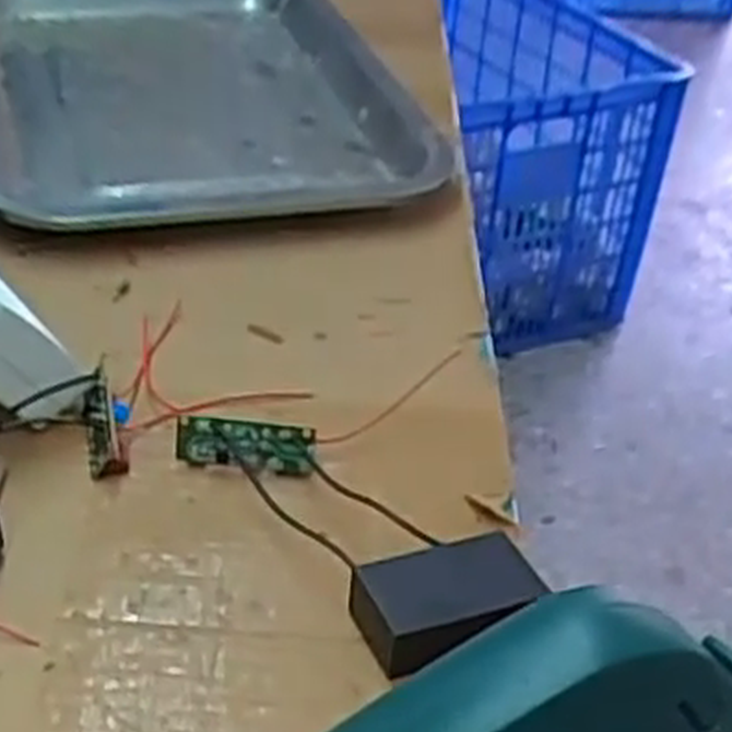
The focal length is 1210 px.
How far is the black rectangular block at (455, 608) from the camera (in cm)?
33.5
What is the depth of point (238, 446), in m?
0.383
